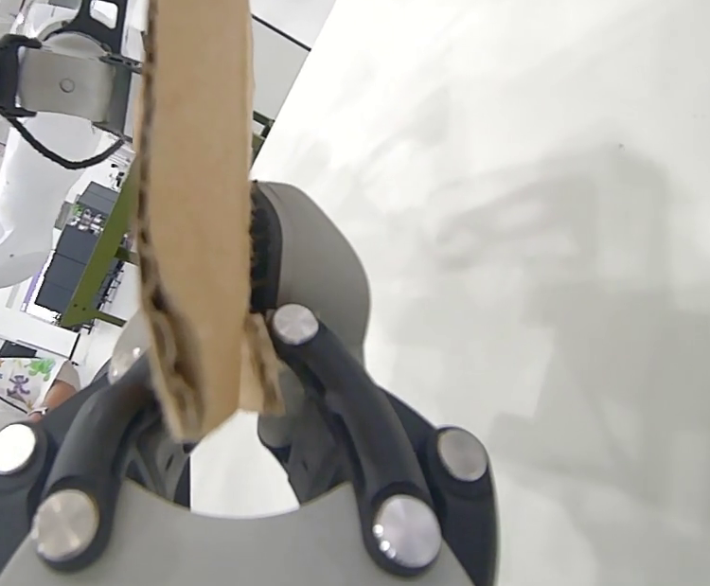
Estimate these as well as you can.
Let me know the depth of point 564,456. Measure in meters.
Its depth is about 0.190 meters.

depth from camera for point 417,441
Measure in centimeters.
Roughly 8.6 centimeters.

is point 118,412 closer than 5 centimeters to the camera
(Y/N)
N

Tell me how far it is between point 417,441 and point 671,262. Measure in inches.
Close to 5.4 inches.

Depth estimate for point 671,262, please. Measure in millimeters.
Around 175 millimeters.

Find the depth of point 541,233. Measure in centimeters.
Around 22.4 centimeters.

